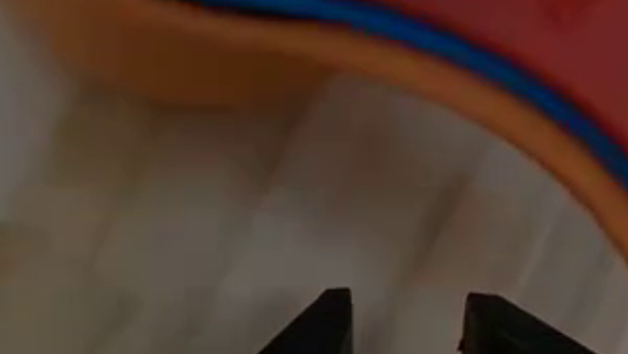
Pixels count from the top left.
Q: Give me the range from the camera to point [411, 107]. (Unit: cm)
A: About 13.2 cm.
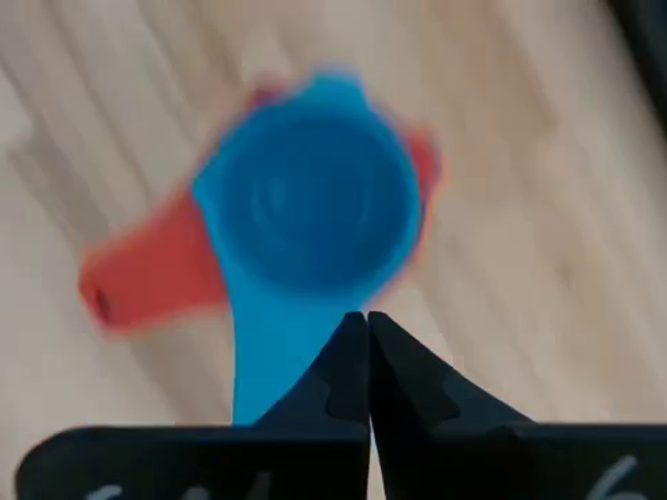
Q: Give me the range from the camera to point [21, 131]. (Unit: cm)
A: About 21.0 cm.
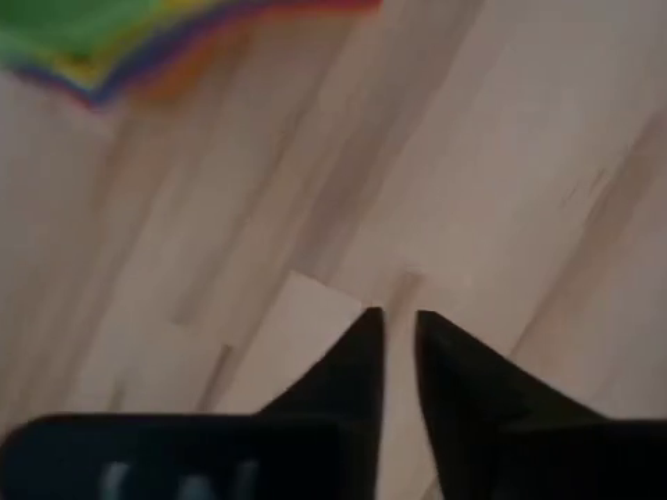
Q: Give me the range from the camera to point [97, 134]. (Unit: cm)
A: About 20.4 cm.
